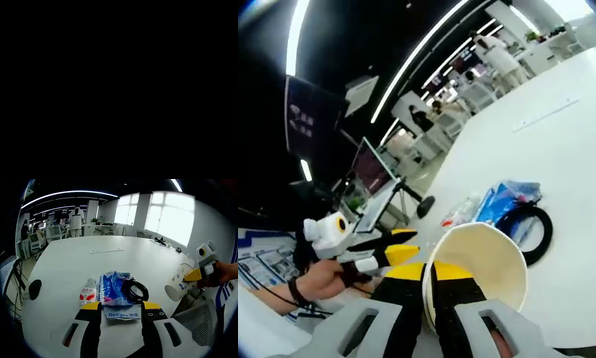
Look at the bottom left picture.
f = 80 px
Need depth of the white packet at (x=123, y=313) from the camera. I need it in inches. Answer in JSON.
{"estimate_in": 7.9}
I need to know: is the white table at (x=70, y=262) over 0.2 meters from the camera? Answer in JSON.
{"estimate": true}
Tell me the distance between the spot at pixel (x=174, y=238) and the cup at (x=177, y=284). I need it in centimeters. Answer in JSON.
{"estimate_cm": 257.1}
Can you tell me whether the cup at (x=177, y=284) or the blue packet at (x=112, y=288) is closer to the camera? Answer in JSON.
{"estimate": "cup"}
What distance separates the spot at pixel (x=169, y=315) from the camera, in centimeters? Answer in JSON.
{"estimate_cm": 21.2}
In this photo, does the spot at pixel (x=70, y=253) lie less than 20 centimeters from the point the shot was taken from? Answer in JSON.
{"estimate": false}
